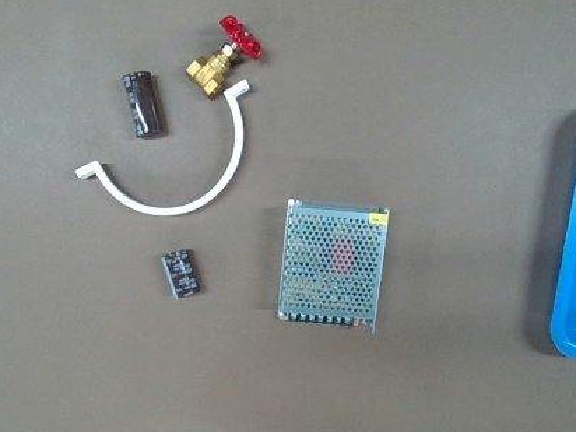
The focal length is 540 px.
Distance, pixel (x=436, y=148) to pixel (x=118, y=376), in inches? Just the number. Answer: 16.9
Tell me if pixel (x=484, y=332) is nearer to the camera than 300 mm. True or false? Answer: False
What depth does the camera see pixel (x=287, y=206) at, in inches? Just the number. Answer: 23.0
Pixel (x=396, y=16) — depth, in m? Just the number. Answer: 0.580
